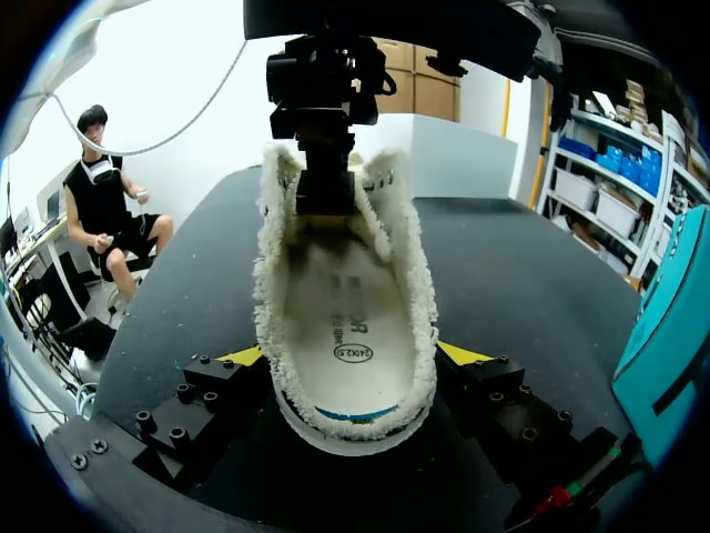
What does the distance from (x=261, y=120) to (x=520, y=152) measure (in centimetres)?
209.3

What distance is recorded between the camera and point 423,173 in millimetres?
361

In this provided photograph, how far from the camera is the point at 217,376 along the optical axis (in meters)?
0.063

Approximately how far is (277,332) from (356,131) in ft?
1.869

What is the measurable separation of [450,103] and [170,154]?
200.0 centimetres

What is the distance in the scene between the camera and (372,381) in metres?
0.089

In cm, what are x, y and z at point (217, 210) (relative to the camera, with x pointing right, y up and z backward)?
(-21.9, 8.4, -31.7)

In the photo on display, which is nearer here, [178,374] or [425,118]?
[178,374]

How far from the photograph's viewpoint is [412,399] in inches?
2.95

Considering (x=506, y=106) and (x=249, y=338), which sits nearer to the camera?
(x=249, y=338)

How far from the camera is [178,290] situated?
0.529 feet

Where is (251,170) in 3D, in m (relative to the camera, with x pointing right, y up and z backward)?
(-0.299, 0.264, -0.579)

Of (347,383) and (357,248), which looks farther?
(357,248)

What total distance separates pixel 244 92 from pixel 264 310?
5.210ft

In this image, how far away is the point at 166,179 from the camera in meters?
1.179

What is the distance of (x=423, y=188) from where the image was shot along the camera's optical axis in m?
0.376

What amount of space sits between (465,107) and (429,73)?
38.8 centimetres

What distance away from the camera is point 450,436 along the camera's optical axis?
8.5 centimetres

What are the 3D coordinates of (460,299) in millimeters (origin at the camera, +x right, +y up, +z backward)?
(82, -28, -171)

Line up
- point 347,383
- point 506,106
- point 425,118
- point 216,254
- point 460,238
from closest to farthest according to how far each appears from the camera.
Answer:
1. point 347,383
2. point 216,254
3. point 460,238
4. point 425,118
5. point 506,106

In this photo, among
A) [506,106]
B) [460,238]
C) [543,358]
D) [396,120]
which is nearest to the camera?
[543,358]

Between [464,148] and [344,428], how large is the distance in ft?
1.425

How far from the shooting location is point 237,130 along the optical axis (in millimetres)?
1174
